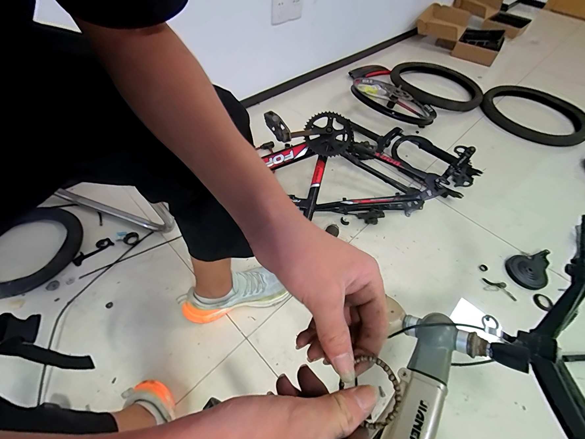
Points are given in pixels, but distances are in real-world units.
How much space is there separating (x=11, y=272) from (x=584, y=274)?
1310 mm

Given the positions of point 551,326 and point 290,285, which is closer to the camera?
point 290,285

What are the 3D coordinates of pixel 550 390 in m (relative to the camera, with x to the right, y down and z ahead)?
(0.408, 0.270, 0.415)

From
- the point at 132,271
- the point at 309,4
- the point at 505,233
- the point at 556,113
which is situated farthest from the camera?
the point at 556,113

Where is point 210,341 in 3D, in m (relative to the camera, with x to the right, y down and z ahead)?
(-0.200, 0.297, 0.638)

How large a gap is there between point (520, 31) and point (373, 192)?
80.00 inches

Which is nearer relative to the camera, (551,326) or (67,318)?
(551,326)

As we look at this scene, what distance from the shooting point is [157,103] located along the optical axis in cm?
23.2

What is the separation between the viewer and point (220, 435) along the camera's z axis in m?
0.12

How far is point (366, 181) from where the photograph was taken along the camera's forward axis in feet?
3.24

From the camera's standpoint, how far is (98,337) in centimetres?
62.3

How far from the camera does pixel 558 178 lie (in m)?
1.11

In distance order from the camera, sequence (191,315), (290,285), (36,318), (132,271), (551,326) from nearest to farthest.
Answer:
(290,285), (36,318), (551,326), (191,315), (132,271)

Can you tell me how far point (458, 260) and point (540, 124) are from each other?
118.9cm

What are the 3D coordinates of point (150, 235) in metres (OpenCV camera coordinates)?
(-0.429, 0.049, 0.792)

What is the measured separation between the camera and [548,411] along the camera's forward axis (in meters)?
0.58

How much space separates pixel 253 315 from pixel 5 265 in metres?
0.71

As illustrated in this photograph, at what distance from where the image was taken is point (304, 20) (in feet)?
4.11

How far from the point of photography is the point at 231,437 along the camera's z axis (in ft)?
0.40

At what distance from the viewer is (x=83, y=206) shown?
83.0 centimetres

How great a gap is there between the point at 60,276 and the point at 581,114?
7.588 ft

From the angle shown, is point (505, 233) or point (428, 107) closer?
point (505, 233)

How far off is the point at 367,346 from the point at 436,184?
73.1cm
